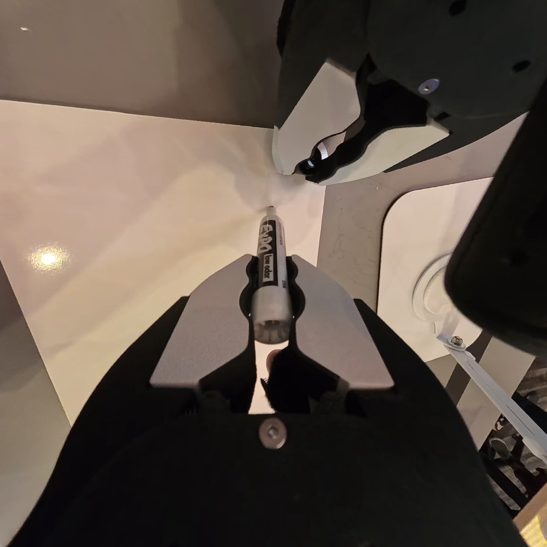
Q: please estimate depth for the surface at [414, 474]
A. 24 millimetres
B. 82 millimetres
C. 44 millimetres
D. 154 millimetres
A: C. 44 millimetres
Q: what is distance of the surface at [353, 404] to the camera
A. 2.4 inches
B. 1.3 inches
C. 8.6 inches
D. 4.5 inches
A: A. 2.4 inches
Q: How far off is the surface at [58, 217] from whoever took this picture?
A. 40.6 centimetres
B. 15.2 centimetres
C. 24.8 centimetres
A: B. 15.2 centimetres
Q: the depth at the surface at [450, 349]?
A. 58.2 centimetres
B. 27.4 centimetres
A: B. 27.4 centimetres
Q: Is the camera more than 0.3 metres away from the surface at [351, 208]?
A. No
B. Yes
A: A. No
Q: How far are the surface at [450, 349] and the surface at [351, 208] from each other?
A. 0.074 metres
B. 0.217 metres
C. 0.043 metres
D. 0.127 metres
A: B. 0.217 metres
